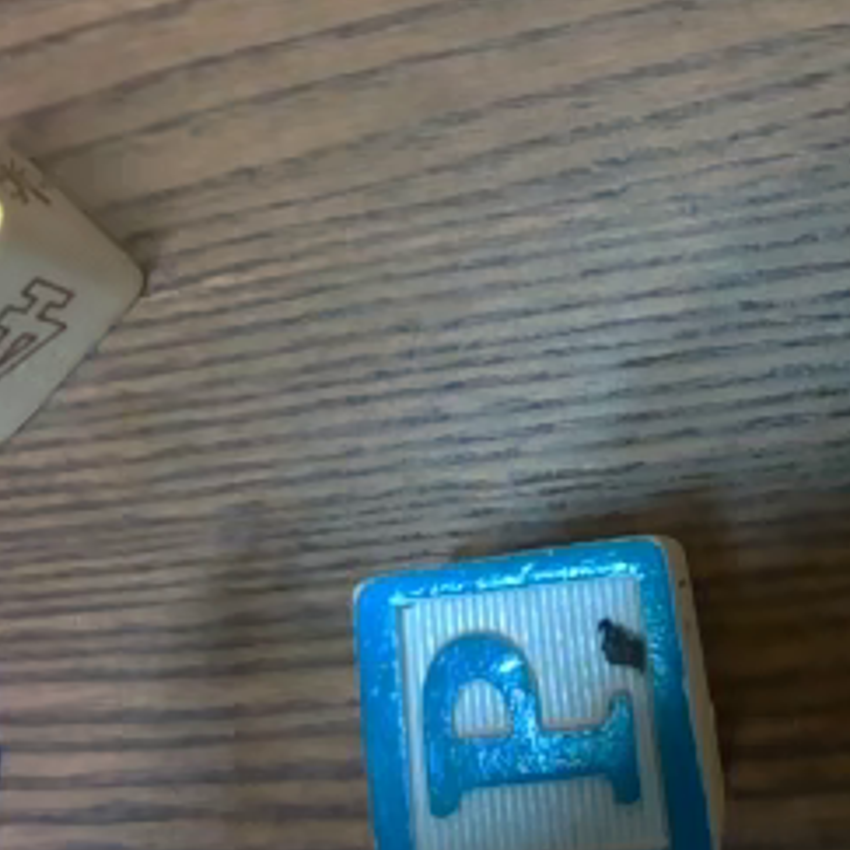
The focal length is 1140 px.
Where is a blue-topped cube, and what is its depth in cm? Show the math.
Pixel: (536, 697)
Edge pixels: (364, 749), (708, 709)
Size in pixels = √((708 - 364)² + (749 - 709)²) = 346 px
True size ≈ 3.1 cm
Distance from the camera = focal length × true size / size in pixels = 1140 × 3.1 / 346 = 10.2 cm
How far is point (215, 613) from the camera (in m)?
0.139
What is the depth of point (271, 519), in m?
0.141
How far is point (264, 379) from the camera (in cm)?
14.5
